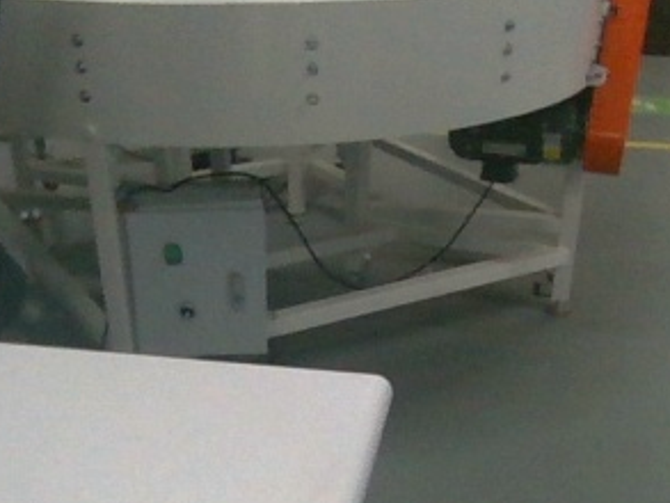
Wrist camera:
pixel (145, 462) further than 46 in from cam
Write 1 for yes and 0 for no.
0
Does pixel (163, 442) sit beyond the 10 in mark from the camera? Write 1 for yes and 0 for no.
1
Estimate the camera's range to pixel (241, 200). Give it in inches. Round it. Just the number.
69
